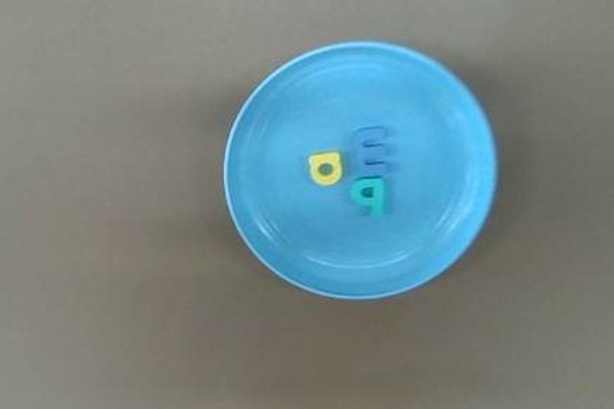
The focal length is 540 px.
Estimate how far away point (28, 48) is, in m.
0.428
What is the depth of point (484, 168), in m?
0.385
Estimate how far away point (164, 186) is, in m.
0.452
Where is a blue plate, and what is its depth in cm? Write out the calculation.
Position in the image: (362, 158)
Endpoints: (224, 170), (495, 170)
Size in the image = 495 - 224 = 271 px
Physical size ≈ 19.5 cm
Distance from the camera = focal length · physical size / size in the image = 540 · 19.5 / 271 = 38.9 cm
